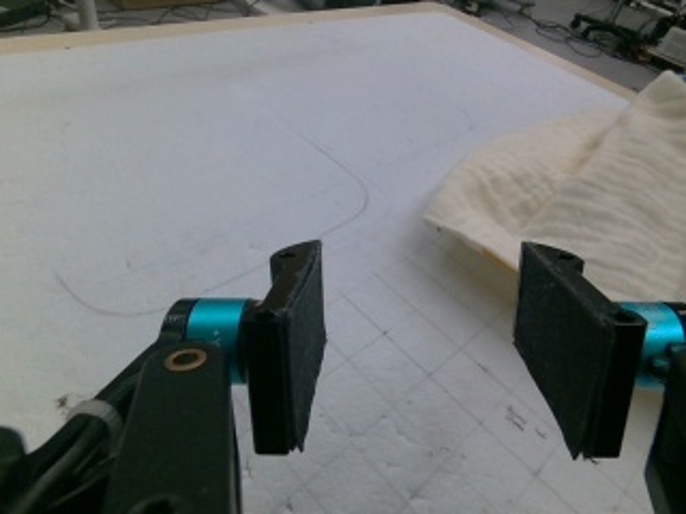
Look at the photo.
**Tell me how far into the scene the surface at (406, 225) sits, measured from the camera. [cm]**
23.2 cm.

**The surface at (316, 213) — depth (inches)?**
9.0 in.

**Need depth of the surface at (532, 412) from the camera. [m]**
0.165 m.

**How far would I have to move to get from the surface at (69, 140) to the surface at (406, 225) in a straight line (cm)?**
17.3 cm.

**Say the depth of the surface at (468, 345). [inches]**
7.2 in.

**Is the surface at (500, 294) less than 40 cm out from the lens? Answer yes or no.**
Yes.

